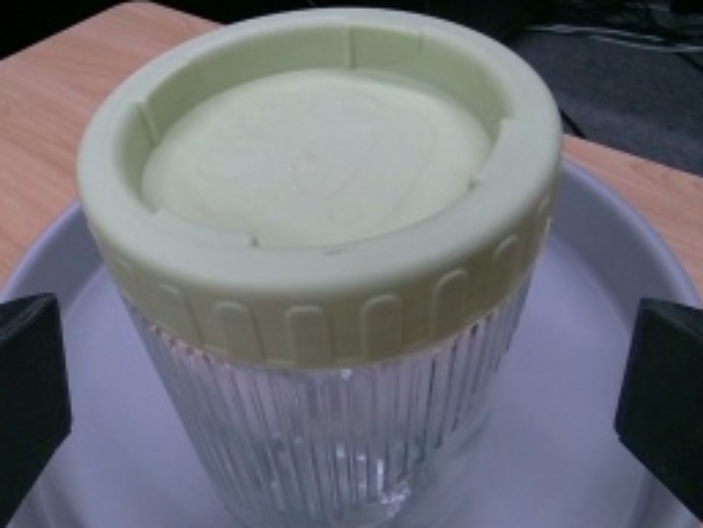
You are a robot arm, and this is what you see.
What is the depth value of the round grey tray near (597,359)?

22.9 cm

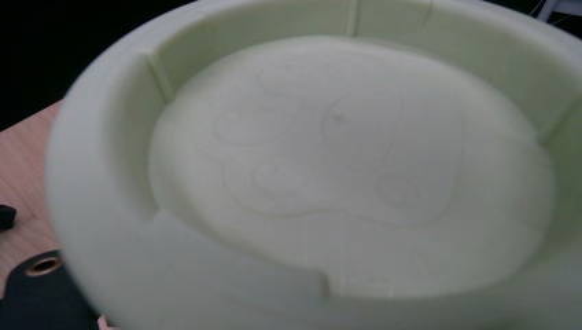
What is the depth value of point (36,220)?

27.8 cm

